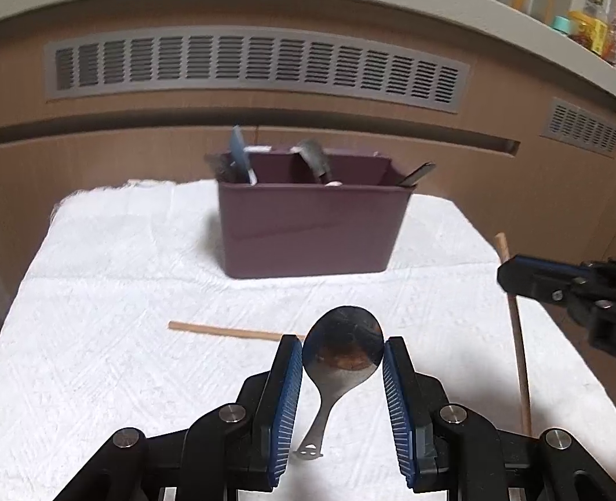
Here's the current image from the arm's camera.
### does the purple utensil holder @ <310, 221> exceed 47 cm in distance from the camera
no

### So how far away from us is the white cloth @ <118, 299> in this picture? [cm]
30.5 cm

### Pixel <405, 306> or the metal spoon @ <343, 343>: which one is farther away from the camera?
pixel <405, 306>

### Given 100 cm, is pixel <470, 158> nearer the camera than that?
yes

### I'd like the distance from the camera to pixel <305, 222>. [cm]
32.4 cm

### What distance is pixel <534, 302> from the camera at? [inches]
14.5 in

